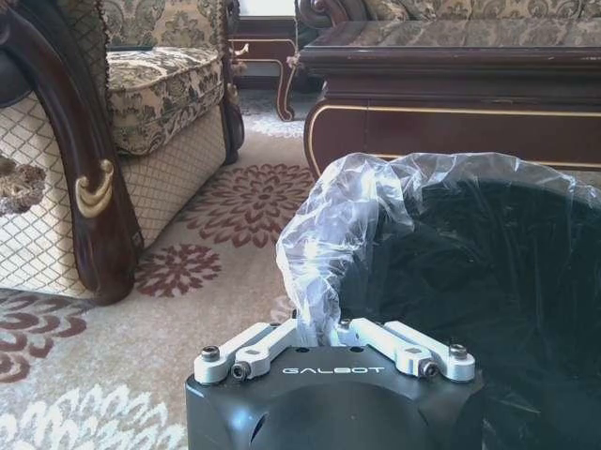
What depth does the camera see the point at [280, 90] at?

It's 191.8 centimetres away.

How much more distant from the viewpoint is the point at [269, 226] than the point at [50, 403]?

47.5 centimetres.

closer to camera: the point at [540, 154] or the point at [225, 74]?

The point at [540, 154], by the look of it.

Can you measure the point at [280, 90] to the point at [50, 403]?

roughly 167.8 centimetres

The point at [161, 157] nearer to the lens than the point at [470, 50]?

Nope

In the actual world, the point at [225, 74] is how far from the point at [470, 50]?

~91.0 centimetres

